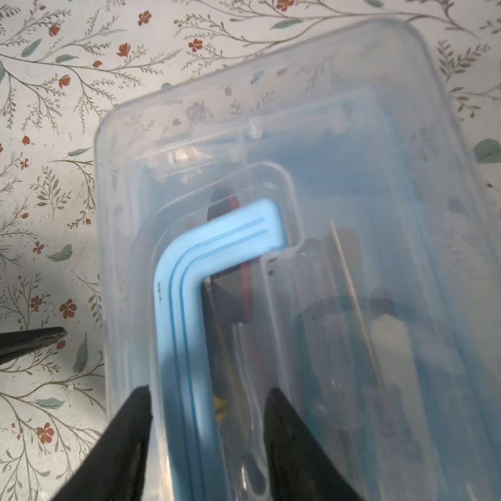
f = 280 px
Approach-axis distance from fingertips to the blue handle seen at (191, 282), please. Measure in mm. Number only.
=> 42
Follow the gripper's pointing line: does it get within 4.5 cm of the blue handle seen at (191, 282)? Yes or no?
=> Yes
